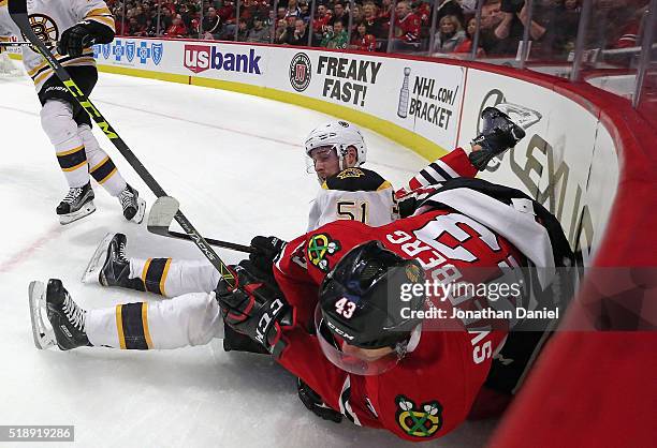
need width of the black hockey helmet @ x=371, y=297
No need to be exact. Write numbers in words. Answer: Twenty-six centimetres
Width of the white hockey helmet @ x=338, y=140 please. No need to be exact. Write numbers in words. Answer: Twenty-three centimetres
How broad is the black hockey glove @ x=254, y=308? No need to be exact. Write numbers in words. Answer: Twenty centimetres
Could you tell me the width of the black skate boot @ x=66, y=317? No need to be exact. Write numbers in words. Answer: Twelve centimetres
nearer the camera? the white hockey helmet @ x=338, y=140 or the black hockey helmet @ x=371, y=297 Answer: The black hockey helmet
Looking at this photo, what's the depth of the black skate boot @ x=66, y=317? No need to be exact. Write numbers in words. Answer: Three hundred twelve centimetres
